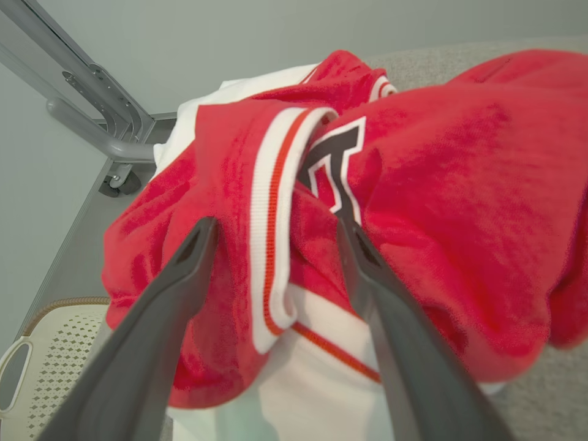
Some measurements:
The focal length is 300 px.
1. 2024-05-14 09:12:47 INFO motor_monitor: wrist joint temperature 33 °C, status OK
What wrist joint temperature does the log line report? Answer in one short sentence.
The log reports a wrist joint temperature of 33 °C.
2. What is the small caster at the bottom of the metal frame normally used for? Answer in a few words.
Rolling the frame along the floor
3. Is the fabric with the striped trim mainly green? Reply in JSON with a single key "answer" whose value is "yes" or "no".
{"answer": "no"}
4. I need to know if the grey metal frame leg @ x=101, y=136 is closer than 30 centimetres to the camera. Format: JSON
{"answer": false}
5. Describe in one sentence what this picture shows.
A gripper's two dark fingers reach toward a crumpled heap of red and white clothing, with a grey metal frame on a wheel and a cream perforated plastic item off to the left.
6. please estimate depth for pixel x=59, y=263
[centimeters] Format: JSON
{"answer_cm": 59.9}
